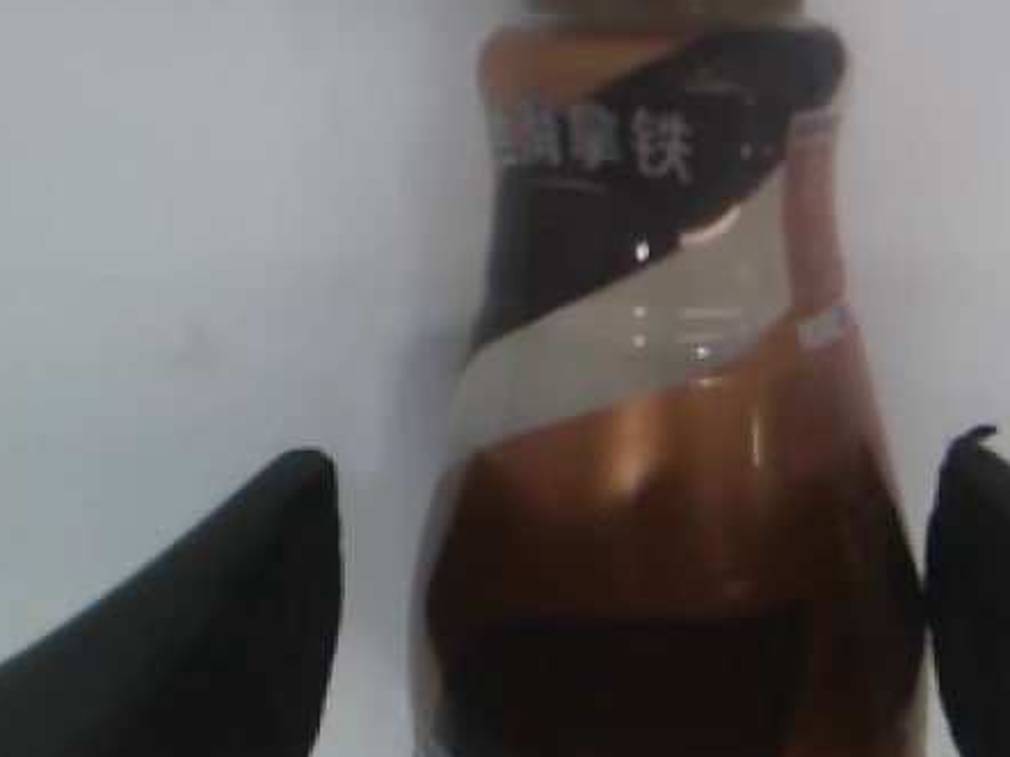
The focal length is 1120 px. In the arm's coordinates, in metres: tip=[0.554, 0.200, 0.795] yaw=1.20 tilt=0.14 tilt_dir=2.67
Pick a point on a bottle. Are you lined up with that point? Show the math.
Bottle: pixel (670, 600)
Spot straight below the gripper: (635, 528)
Error right in the image: about 0.003 m
Error up in the image: about 0.002 m
Image right, in the arm's axes = (cos(yaw), sin(yaw)) = (cos(1.20), sin(1.20)) = (0.362, 0.932)
Image up, in the arm's axes = (-sin(yaw), cos(yaw)) = (-0.932, 0.362)
Move = error right * image right + error up * image up = 0.003 * (0.362, 0.932) + 0.002 * (-0.932, 0.362) = (-0.001, 0.004) m
Target = tip + move = (0.554, 0.200) + (-0.001, 0.004) = (0.553, 0.204) m
Length of the move = sqrt((-0.001)^2 + 0.004^2) = 0.004 m
Lined up (within 0.02 m)? 0.004 < 0.02, so yes
